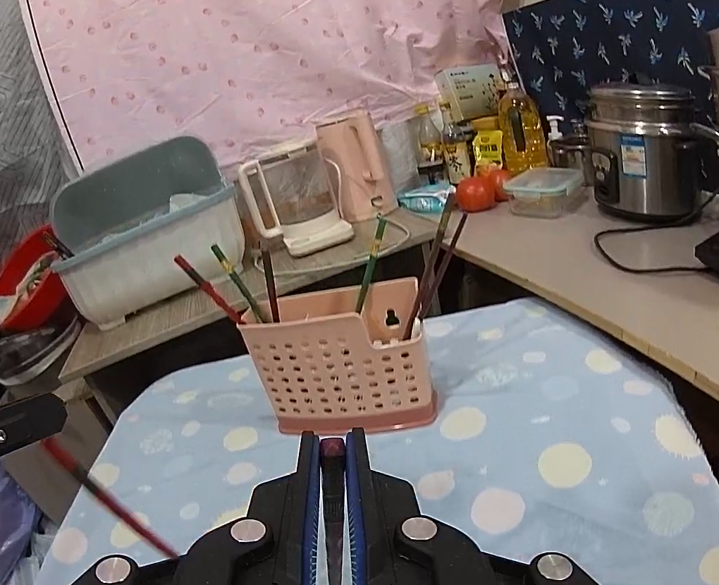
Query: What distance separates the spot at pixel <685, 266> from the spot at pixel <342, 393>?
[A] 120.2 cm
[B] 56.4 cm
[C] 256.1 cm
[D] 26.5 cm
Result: B
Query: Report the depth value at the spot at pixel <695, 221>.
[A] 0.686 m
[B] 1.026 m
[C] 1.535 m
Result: A
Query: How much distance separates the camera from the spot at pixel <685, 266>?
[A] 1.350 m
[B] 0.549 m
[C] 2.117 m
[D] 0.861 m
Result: B
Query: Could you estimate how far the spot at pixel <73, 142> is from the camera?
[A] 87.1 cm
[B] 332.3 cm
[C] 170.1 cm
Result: A
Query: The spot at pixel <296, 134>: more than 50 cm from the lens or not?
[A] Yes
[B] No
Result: A
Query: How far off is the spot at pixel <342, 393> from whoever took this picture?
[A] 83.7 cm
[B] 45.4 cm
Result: B
